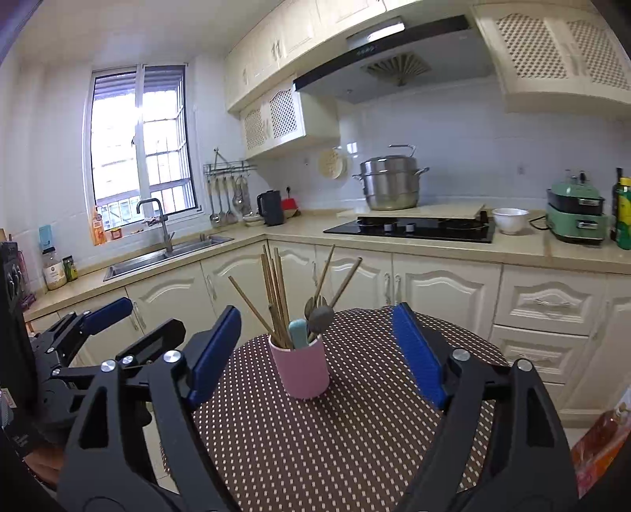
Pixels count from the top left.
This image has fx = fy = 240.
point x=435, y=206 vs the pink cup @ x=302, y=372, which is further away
Point x=435, y=206
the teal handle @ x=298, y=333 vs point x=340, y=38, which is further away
Point x=340, y=38
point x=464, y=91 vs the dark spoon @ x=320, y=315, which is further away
Point x=464, y=91
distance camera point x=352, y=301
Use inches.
Approx. 42.4 inches
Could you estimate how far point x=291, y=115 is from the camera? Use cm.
Approx. 138.8 centimetres
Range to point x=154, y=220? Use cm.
Approx. 132.7 centimetres
